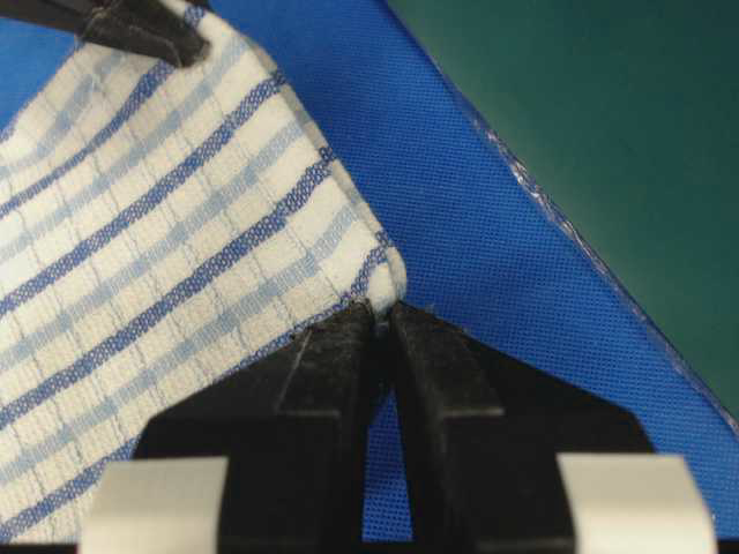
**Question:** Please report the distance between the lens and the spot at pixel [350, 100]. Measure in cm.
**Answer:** approx. 21.7 centimeters

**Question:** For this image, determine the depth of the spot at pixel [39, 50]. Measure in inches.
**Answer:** approx. 9.5 inches

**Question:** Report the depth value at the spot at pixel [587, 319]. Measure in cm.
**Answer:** approx. 19.3 centimeters

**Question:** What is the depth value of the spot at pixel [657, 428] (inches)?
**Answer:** approx. 7.3 inches

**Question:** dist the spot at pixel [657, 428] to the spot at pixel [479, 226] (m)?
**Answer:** approx. 0.068 meters

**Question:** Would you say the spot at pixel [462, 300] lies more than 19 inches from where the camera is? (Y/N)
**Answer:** N

